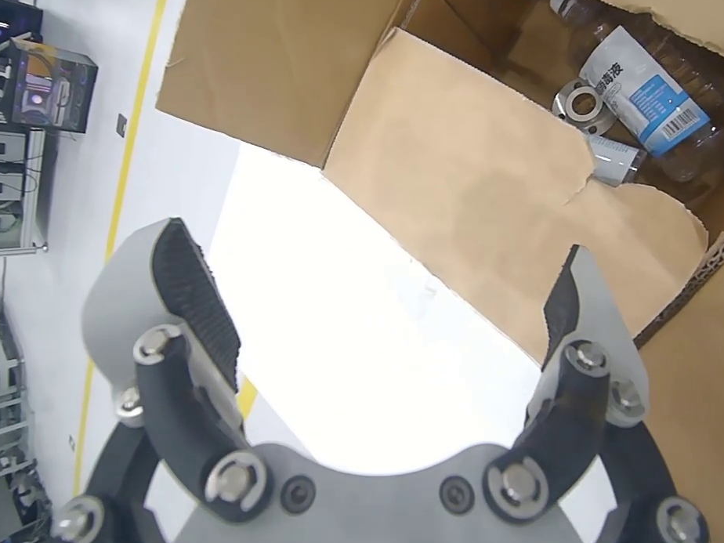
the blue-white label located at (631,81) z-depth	0.266 m.
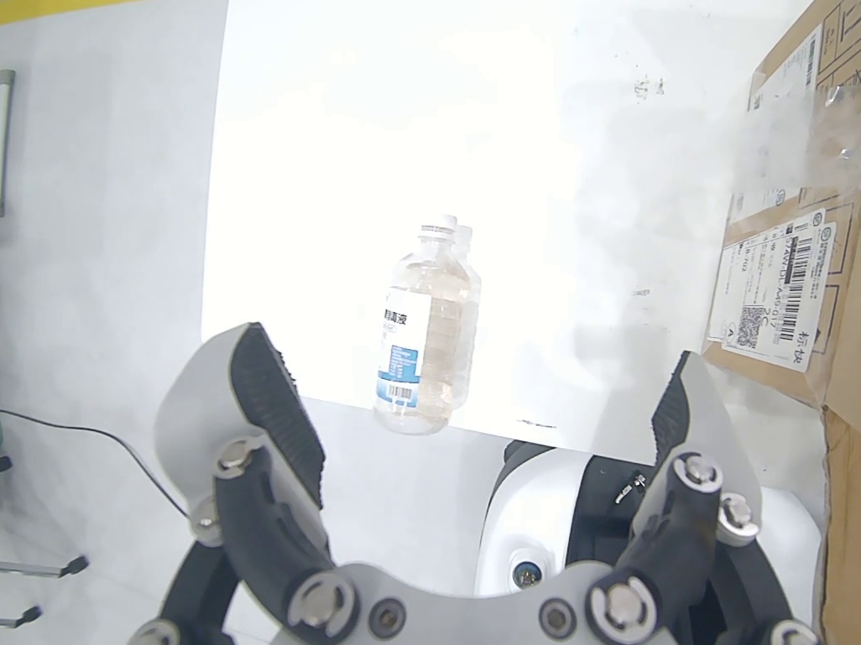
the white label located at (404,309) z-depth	0.312 m.
